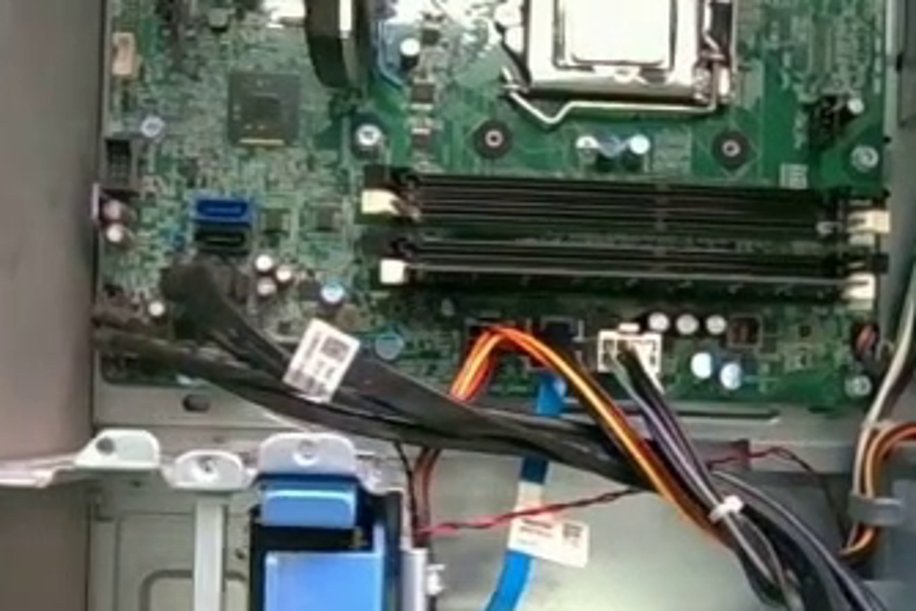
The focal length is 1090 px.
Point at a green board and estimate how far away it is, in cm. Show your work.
Position in the image: (218, 102)
Opposite edges: (112, 67), (885, 84)
Size in pixels = √((885 - 112)² + (84 - 67)²) = 773 px
Physical size ≈ 24.0 cm
Distance from the camera = focal length × physical size / size in pixels = 1090 × 24.0 / 773 = 33.8 cm
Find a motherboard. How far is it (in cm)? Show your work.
Position in the image: (486, 39)
Opposite edges: (107, 71), (883, 84)
Size in pixels = √((883 - 107)² + (84 - 71)²) = 776 px
Physical size ≈ 24.1 cm
Distance from the camera = focal length × physical size / size in pixels = 1090 × 24.1 / 776 = 33.9 cm
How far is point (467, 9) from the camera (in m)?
0.336
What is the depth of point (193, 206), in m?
0.330
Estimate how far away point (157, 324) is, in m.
0.324
